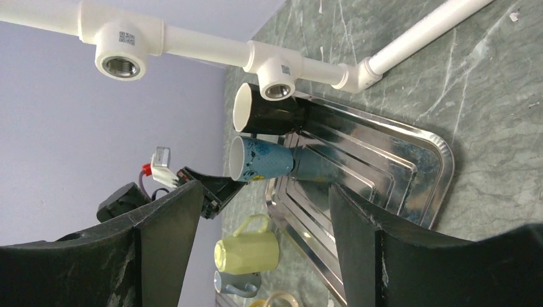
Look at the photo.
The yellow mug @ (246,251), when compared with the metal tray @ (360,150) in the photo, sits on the left.
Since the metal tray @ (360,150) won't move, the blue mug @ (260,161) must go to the right in the image to meet it.
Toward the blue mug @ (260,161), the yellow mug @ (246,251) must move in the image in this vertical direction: up.
